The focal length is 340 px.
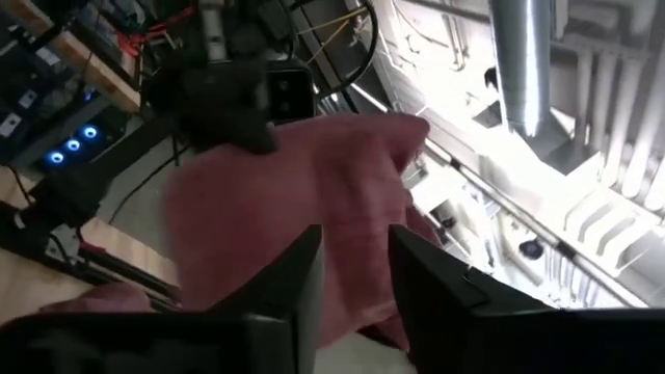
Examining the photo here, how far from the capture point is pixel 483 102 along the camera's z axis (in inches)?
132.41

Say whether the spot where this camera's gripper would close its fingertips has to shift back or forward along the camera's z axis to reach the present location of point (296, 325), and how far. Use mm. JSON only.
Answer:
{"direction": "back", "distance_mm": 49}

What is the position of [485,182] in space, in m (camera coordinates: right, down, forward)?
(1.432, -0.022, 3.102)

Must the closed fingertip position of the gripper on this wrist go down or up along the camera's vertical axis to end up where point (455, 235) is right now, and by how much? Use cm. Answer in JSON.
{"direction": "down", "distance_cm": 77.0}

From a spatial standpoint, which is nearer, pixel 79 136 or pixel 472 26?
pixel 79 136

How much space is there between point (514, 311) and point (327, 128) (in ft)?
0.506

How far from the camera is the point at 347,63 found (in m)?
4.823

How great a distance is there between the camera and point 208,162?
0.594 ft

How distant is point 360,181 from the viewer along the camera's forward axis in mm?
183

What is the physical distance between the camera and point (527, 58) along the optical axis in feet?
6.664

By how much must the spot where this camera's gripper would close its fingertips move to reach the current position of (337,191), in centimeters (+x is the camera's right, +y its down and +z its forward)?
(-0.7, -1.5, 7.4)

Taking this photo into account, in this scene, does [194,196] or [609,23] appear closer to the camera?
[194,196]

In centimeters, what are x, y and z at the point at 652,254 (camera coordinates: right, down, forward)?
(248.5, 53.6, 258.5)

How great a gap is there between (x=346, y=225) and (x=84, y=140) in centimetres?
221.5

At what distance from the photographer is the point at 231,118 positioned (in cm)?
19.9

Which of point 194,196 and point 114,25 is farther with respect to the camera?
point 114,25

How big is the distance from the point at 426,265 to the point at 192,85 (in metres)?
0.186

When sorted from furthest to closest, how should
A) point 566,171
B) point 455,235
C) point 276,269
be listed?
point 455,235
point 566,171
point 276,269

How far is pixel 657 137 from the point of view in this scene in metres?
1.966

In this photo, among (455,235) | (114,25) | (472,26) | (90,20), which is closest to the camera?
(90,20)

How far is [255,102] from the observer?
22.1 centimetres

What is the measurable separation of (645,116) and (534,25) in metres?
0.848

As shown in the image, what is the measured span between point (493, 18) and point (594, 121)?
1064 mm

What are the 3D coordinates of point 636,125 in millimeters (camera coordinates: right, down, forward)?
(1855, -360, 2025)

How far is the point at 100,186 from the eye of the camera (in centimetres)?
55.0

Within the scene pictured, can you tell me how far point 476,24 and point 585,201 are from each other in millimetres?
1712

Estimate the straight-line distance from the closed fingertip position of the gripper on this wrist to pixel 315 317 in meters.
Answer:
0.033
